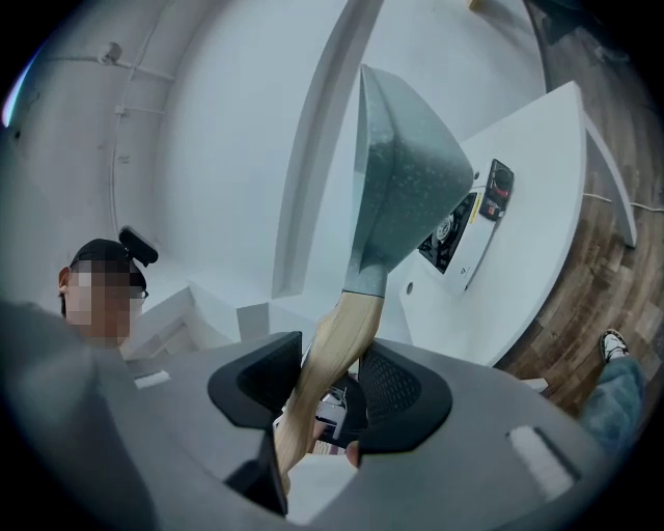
I need to know which is nearer the camera, the stove at <469, 219> or the handle at <332, 348>.
Answer:
the handle
Can you tell how far point <240, 221> is from the camera?
Answer:
83.1 cm
Taking point <308, 218> as the closer one, how much farther is point <302, 272>?
Answer:
14.5 cm
Need depth of point <256, 139> from the camera.
Answer:
64.1 cm
How far apart, point to point, are point <192, 306> and the handle at <332, 348>?
Answer:
151.9 cm
